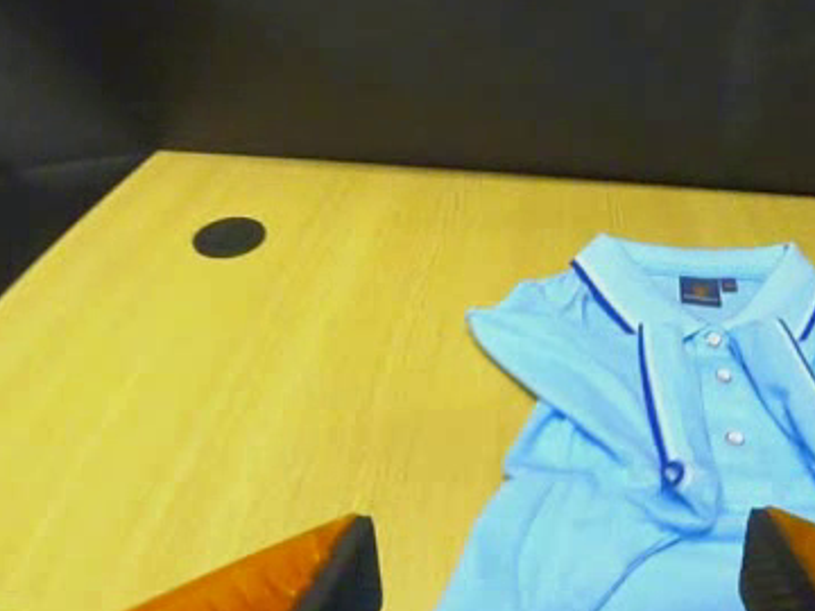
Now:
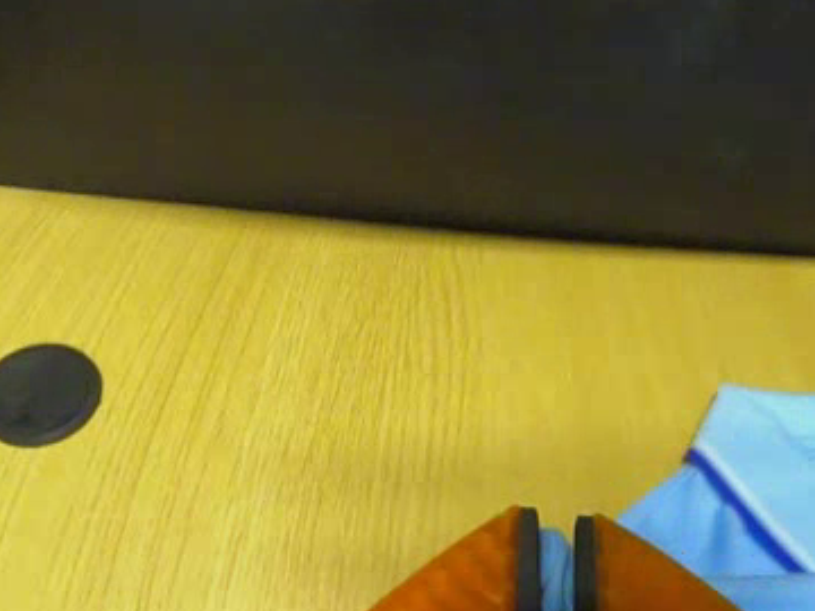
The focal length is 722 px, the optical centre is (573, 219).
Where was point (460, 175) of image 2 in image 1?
[467, 134]
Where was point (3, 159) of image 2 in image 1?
[195, 136]
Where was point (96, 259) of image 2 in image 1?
[262, 182]
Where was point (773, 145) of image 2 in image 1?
[643, 110]
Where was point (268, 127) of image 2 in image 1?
[362, 110]
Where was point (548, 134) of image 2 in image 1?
[512, 109]
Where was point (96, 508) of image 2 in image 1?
[258, 277]
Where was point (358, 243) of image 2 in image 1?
[412, 175]
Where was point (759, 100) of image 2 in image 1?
[626, 83]
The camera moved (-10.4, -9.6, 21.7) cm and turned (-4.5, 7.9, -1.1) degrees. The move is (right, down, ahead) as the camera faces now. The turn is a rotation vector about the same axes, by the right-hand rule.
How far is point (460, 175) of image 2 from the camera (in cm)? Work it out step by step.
Same point in image 1: (467, 134)
Lens distortion: too large to triangulate
Depth ≈ 29.8 cm
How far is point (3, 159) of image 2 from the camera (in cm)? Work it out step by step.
Same point in image 1: (195, 136)
Lens distortion: too large to triangulate
Depth ≈ 26.5 cm
